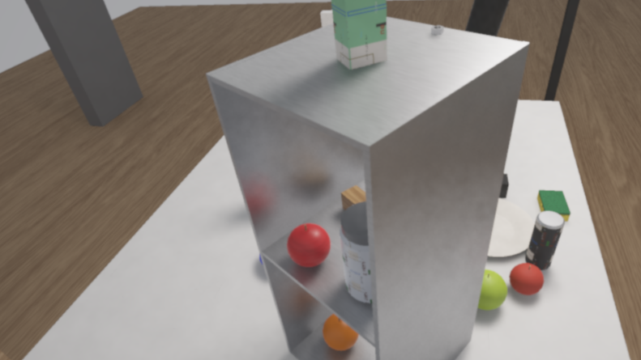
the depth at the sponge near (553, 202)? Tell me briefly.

Approximately 101.9cm.

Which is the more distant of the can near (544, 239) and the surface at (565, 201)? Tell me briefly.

the surface at (565, 201)

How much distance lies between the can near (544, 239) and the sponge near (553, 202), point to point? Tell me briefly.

Around 22.5cm, point to point.

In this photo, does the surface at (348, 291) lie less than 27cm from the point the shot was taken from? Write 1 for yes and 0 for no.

0

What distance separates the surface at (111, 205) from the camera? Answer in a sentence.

The depth is 235.9cm.

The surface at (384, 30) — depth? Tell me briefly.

About 42.6cm from the camera.

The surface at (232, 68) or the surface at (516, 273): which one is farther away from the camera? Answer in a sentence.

I'd go with the surface at (516, 273).

